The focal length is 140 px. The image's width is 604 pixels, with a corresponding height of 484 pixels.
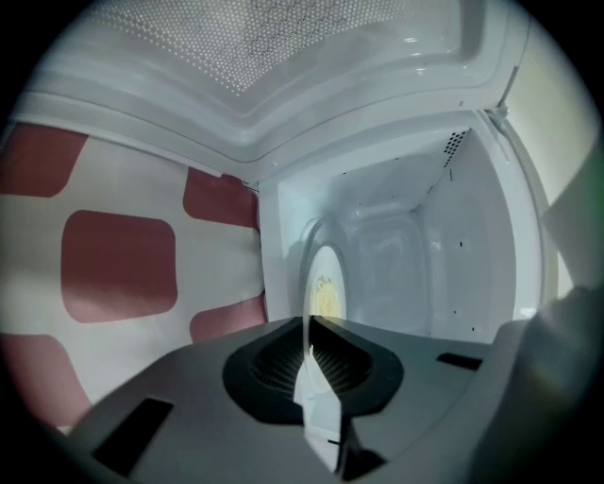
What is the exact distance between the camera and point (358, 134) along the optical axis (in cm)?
8.5

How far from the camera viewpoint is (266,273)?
0.436 feet

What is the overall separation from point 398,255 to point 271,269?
0.30 meters

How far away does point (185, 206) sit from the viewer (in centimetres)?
9.7

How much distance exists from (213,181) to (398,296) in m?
0.40

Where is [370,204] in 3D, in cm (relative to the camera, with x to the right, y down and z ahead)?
(13.6, -8.5, 27.0)

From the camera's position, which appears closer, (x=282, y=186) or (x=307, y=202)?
(x=282, y=186)

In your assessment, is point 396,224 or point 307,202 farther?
point 396,224

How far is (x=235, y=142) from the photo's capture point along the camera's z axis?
85 mm

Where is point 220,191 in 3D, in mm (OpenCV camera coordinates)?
(-83, -55, 125)

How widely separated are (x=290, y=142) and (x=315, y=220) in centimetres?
10.5

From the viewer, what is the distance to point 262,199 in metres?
0.14

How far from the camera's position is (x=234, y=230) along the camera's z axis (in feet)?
0.45

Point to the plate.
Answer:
[325,288]

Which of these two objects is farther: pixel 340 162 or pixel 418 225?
pixel 418 225

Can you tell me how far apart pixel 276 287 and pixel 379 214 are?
11.04 inches

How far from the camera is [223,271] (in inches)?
4.74

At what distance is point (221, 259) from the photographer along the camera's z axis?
12.1 cm
